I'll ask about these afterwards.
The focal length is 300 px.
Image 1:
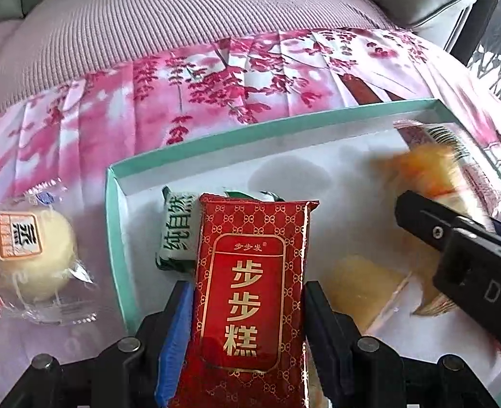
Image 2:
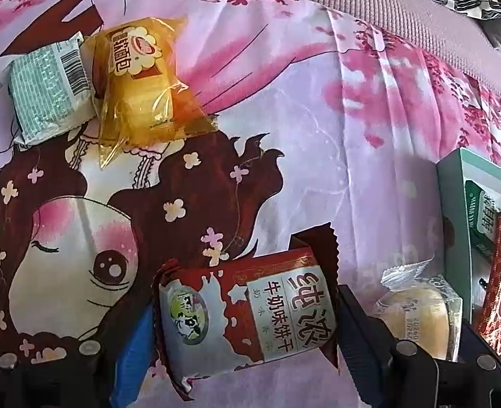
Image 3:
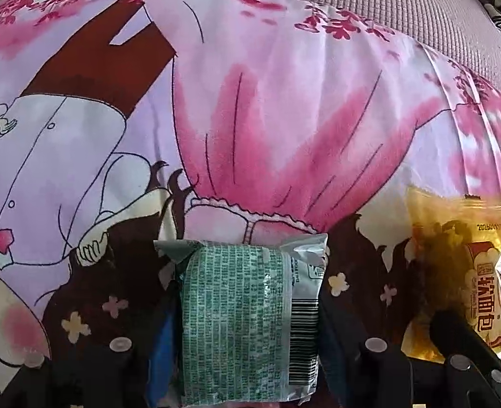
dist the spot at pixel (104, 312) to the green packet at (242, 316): 0.06 m
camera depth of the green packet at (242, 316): 0.09 m
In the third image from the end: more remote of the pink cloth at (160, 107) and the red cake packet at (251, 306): the pink cloth
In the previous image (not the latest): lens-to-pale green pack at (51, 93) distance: 0.14 m
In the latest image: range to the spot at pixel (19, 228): 0.11 m
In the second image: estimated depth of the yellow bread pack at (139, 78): 0.13 m
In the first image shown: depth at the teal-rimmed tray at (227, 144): 0.19 m
